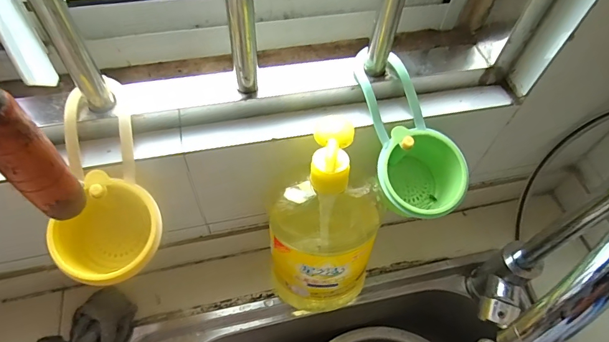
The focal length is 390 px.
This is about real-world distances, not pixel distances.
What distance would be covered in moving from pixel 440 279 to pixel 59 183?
479mm

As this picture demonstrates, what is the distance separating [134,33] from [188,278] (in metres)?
0.305

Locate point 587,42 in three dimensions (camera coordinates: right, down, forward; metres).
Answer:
(0.367, -0.167, 0.507)

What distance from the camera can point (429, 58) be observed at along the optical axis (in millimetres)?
489

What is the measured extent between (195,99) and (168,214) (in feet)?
0.520

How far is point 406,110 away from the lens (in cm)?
39.8

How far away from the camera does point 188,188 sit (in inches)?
18.19

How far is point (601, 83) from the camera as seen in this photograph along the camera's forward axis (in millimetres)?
514

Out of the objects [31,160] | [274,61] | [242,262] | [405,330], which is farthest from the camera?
[405,330]

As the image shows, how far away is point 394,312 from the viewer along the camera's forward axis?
60.6 cm

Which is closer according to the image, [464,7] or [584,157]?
[464,7]

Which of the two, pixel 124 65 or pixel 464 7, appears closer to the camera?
pixel 124 65

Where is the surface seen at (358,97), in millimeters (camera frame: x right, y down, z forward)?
(53, -72, 383)

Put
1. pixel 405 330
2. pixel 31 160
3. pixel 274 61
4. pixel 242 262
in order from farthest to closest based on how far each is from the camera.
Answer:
pixel 405 330 > pixel 242 262 > pixel 274 61 > pixel 31 160

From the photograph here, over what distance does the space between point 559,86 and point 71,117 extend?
24.45 inches

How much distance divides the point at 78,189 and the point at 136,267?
119 millimetres

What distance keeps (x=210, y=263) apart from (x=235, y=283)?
0.045 meters

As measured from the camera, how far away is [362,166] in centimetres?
39.9

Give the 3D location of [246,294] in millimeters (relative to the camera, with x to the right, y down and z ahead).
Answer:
(-74, 160, 505)

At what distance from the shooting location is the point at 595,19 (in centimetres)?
48.4

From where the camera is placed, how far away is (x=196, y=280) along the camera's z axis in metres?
0.514

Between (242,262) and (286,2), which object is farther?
(242,262)

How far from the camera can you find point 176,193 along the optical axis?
1.500ft
